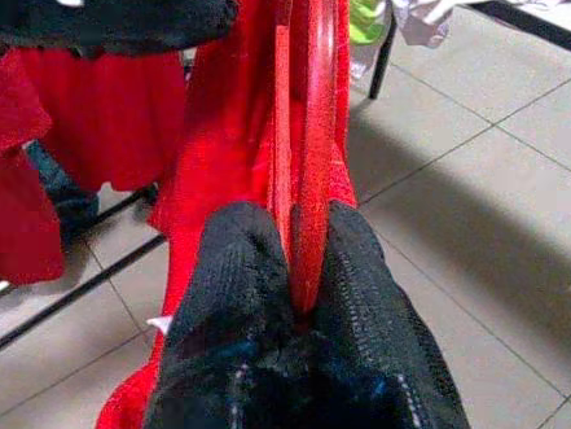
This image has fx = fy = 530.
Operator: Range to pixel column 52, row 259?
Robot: 0.898 m
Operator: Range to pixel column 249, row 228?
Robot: 0.075 m
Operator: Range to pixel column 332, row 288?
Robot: 0.067 m
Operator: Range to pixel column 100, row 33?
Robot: 0.121 m
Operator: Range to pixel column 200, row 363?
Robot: 0.058 m
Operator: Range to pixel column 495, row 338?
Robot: 0.992 m
